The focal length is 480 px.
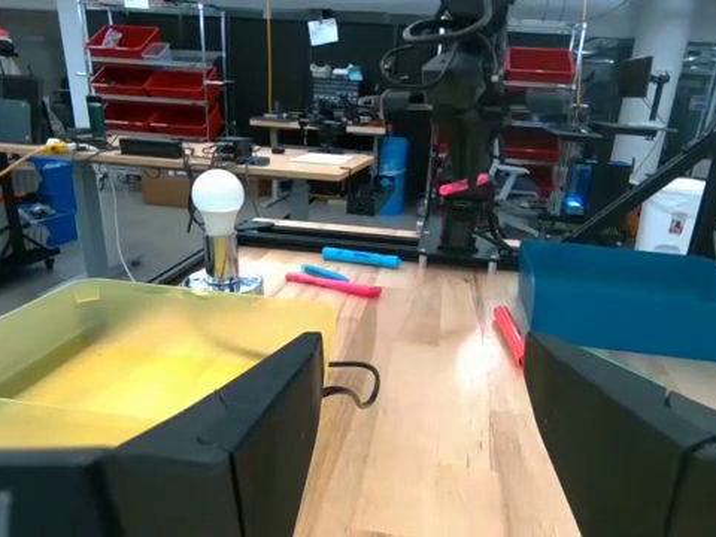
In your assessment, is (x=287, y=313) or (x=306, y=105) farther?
(x=306, y=105)

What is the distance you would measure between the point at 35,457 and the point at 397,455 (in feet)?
1.130

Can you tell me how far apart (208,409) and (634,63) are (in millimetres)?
4274

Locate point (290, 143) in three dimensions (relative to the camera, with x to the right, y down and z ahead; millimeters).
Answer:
(-620, -1149, 4513)

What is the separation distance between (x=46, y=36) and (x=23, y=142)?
3448 mm

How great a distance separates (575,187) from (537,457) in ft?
12.620

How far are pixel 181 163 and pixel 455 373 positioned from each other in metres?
1.893

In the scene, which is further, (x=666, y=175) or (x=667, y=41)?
(x=667, y=41)

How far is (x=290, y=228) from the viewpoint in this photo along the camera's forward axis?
0.847m

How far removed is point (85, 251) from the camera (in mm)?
2779

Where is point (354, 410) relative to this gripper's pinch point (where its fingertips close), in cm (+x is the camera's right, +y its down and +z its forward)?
(-1.9, 9.8, 29.3)

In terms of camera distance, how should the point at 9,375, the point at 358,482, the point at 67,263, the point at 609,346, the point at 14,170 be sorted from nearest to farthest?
the point at 358,482 < the point at 9,375 < the point at 609,346 < the point at 14,170 < the point at 67,263

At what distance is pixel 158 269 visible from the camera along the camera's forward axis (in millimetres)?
3042

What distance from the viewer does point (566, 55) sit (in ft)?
13.249

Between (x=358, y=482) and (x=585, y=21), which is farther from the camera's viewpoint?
(x=585, y=21)

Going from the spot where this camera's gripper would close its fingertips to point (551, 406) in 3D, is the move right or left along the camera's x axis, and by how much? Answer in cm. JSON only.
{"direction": "right", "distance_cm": 2.1}

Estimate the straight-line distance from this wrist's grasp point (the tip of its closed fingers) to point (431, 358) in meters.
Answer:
0.387

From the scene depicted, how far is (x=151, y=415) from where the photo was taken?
1.280ft

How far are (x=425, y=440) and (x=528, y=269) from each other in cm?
28.4

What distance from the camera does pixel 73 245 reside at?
134.06 inches

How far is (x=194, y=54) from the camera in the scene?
15.213 ft

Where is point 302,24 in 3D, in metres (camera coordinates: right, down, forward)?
(-0.527, -2.323, 4.640)

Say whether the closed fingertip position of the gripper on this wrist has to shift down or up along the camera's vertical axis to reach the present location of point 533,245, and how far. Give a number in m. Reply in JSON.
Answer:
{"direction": "up", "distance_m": 0.052}

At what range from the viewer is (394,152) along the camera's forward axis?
4.454m

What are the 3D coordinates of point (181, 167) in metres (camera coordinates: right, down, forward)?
(-0.736, -0.421, 2.064)

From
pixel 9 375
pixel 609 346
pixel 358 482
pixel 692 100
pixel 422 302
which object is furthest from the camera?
pixel 692 100

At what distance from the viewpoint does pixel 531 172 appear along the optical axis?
3.932 metres
